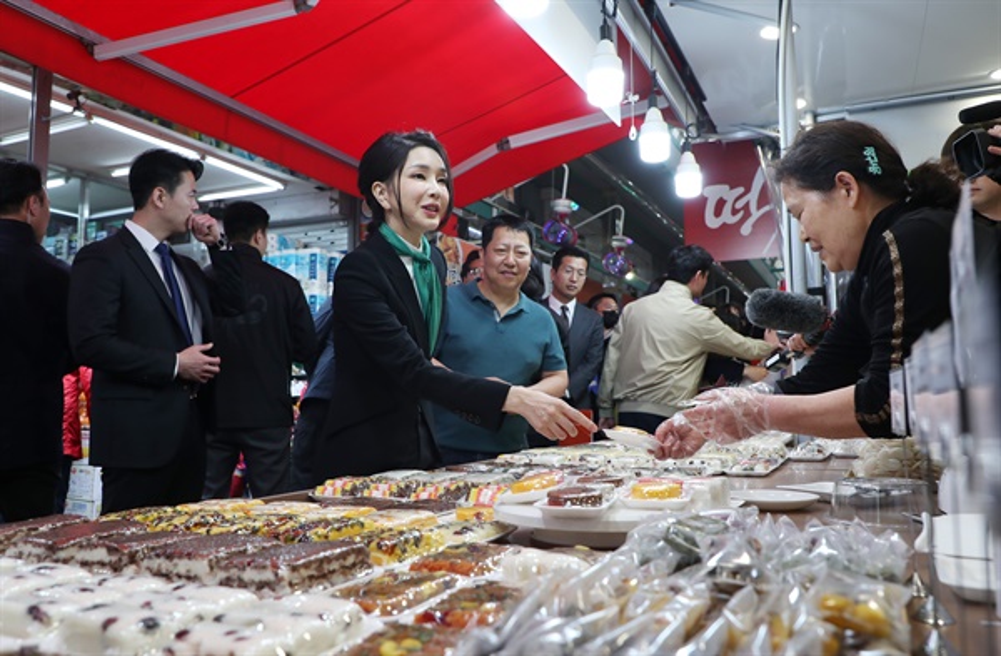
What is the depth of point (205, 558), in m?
1.012
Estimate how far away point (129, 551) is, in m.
1.067
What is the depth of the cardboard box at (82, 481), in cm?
460.9
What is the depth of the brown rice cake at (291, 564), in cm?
97.0
